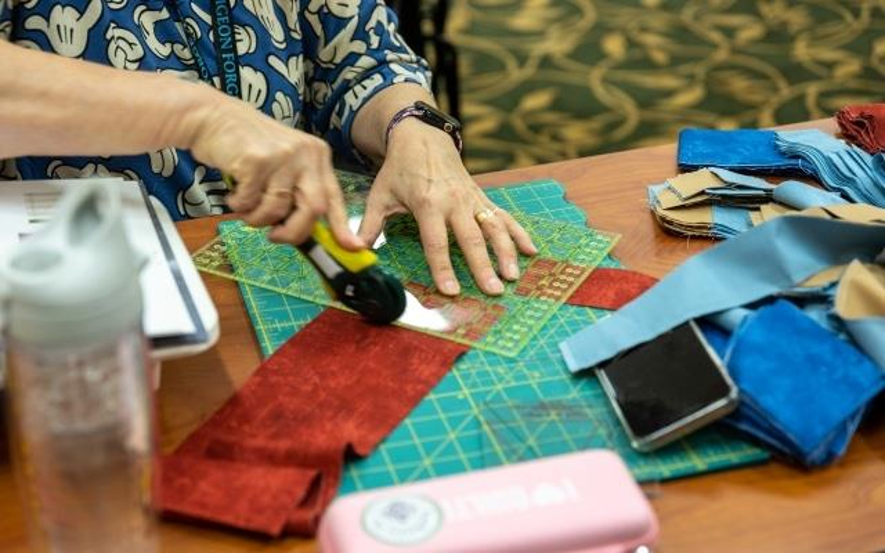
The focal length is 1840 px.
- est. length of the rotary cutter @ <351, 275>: 0.18 m
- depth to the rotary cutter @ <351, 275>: 1.47 m
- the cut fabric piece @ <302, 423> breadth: 0.10 m
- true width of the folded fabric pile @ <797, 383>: 0.12 m
